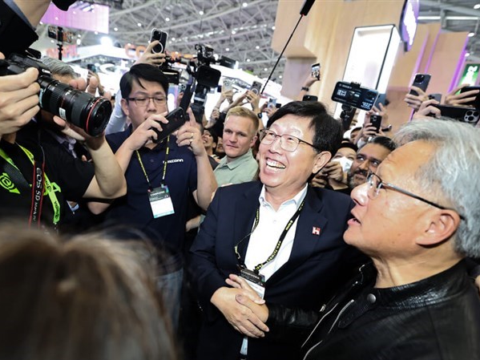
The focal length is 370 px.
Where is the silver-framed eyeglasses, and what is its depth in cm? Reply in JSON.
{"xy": [381, 184], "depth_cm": 60.0}
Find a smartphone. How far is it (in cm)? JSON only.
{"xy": [460, 113], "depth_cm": 87.6}
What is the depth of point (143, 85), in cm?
107.0
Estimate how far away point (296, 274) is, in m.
0.787
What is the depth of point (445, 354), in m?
0.472
